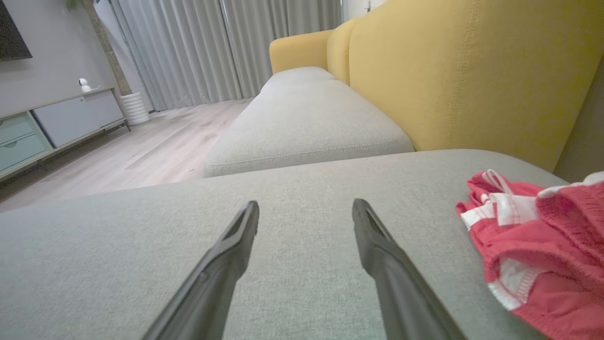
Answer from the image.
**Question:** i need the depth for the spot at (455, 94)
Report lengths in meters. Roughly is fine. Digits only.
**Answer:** 0.45

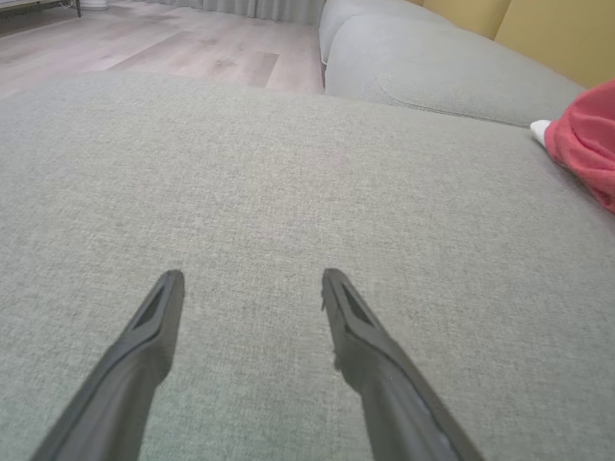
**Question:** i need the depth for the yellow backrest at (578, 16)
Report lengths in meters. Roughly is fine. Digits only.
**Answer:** 1.07

